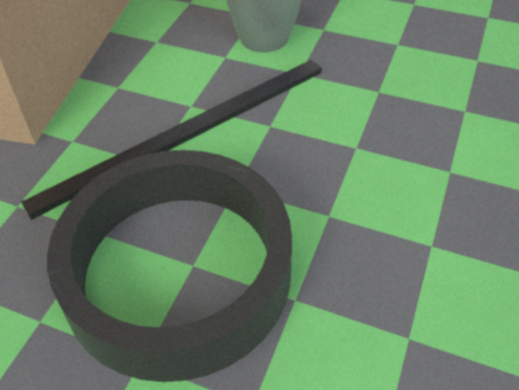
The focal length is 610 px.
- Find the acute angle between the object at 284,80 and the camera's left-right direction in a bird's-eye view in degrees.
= 36
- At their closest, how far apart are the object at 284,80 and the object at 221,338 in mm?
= 16
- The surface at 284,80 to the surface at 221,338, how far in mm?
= 162
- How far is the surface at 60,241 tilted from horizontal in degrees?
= 0
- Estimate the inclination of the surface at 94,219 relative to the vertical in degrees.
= 0
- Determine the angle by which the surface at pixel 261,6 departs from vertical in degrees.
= 7
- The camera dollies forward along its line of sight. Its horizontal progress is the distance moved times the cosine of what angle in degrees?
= 50
